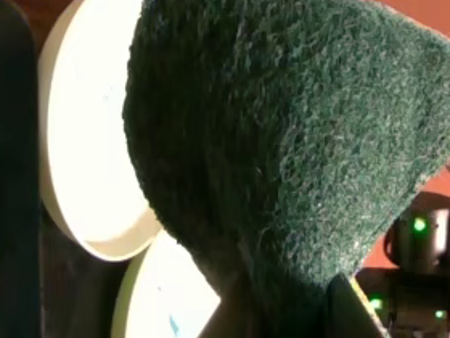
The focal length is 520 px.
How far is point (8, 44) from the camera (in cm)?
28.4
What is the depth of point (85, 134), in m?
0.33
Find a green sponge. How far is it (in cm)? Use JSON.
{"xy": [306, 102], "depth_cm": 8.2}
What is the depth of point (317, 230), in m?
0.08
